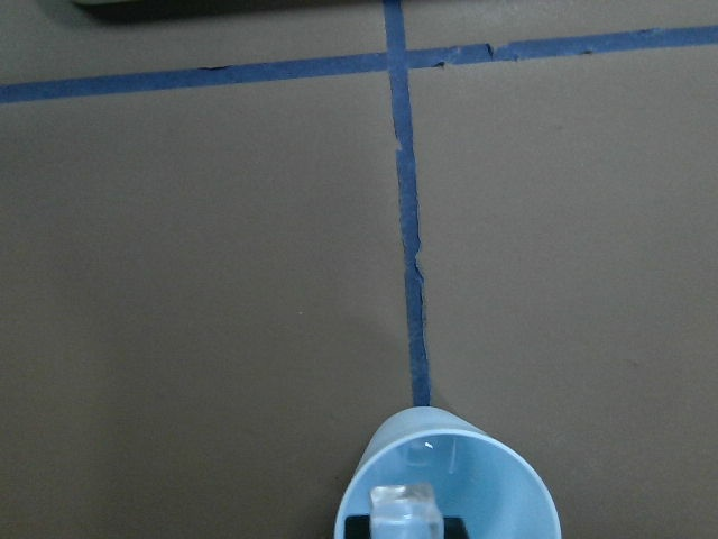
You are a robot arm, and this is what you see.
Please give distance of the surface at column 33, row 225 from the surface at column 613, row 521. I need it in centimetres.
33.0 centimetres.
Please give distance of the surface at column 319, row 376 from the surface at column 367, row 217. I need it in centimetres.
8.5 centimetres.
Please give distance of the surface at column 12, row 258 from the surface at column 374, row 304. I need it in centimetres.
18.8 centimetres.
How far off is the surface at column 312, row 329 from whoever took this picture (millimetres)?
264 millimetres.
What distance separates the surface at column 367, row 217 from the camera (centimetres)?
26.5 centimetres.
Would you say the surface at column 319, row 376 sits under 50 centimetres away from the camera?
Yes.
